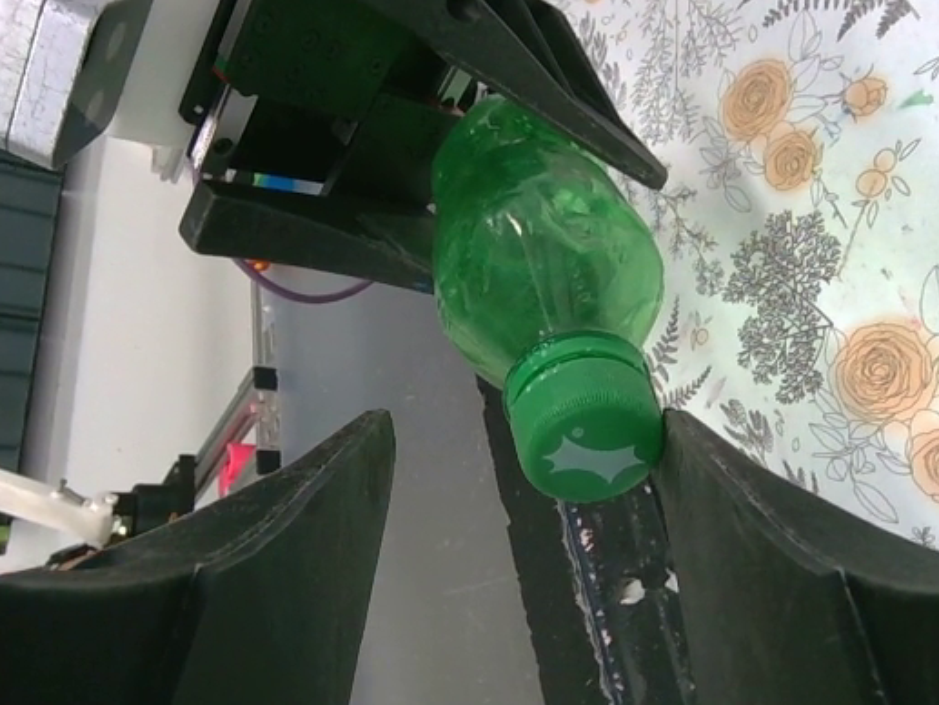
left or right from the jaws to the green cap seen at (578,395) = right
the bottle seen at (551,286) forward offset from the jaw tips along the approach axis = 3 cm
